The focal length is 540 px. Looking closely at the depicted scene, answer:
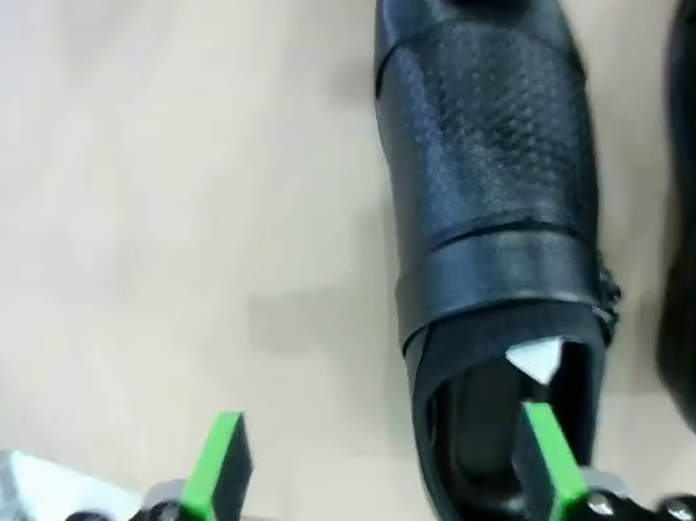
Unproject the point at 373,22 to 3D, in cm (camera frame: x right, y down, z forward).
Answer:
(1.0, -10.2, 21.6)

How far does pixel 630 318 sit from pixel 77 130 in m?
0.29

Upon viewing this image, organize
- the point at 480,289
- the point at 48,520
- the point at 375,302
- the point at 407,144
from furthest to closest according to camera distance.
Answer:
1. the point at 48,520
2. the point at 375,302
3. the point at 407,144
4. the point at 480,289

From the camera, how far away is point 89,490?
45.4 cm

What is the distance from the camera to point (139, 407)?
0.28m

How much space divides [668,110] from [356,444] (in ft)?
0.75

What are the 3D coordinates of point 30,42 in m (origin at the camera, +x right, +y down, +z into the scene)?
(-0.167, -0.114, 0.231)

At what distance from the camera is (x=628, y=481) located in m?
0.27

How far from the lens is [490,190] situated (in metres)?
0.16

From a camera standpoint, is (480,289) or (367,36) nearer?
(480,289)

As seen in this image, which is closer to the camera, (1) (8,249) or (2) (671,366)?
(2) (671,366)

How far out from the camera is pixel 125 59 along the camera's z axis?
0.23m

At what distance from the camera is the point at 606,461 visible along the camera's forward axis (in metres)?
0.26

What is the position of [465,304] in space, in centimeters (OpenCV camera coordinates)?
(3.5, 1.3, 15.5)

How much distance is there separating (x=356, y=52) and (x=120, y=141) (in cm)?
11.9

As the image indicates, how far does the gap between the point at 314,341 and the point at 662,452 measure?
0.21 meters

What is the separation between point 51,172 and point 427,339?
211mm

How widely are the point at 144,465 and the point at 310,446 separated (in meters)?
0.11

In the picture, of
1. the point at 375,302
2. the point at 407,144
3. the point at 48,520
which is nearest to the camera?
the point at 407,144

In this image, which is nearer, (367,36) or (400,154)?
(400,154)

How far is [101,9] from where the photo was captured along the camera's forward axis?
224 mm

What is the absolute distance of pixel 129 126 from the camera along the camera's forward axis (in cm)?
23.8

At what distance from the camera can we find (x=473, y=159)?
16.8cm
